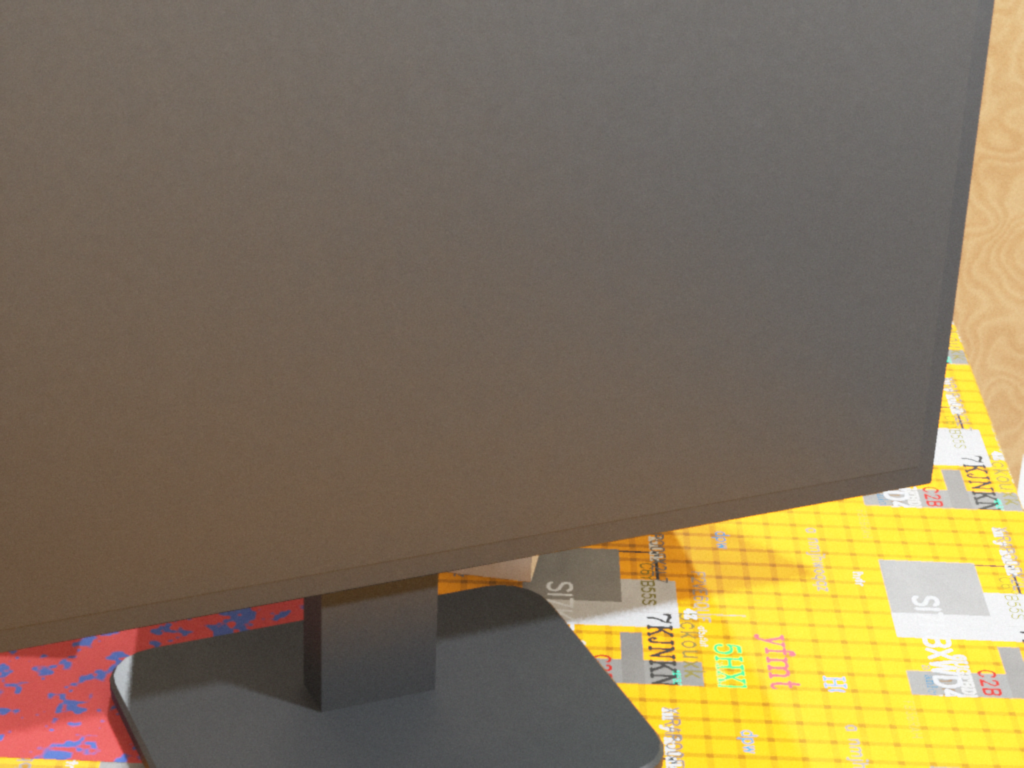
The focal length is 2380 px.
Q1. I want the one farther from the camera, the spot at (617, 549) or the spot at (380, 503).
A1. spot at (617, 549)

Q2. Which one is more in the foreground, the spot at (71, 102) or the spot at (597, 747)?
A2. spot at (71, 102)

Q3. In this image, is the spot at (339, 653) over 200 centimeters away from the camera?
A3. No.

Q4. Depth to the spot at (299, 482), please. In cm, please. A rough figure will do. Number only.
A4. 100

Q5. I'd like the distance from the camera to the spot at (885, 291). In cm, please. A rough figure will do. Number only.
A5. 108

Q6. How far do you reckon the spot at (885, 291) is from the spot at (380, 503) (cm)? A rough figure will do. Number only.
A6. 25

